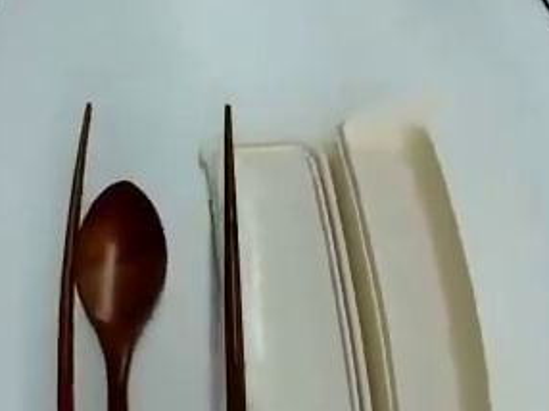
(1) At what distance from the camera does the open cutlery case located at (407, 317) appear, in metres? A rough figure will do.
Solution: Roughly 0.17 metres from the viewpoint.
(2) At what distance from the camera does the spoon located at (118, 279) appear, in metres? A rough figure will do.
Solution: Roughly 0.15 metres from the viewpoint.
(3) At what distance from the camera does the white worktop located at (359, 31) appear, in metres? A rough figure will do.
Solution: Roughly 0.26 metres from the viewpoint.
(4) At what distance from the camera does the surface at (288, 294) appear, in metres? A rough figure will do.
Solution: Roughly 0.18 metres from the viewpoint.
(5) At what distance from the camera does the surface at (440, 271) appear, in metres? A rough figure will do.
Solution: Roughly 0.18 metres from the viewpoint.
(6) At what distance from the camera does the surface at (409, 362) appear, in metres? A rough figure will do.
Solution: Roughly 0.16 metres from the viewpoint.
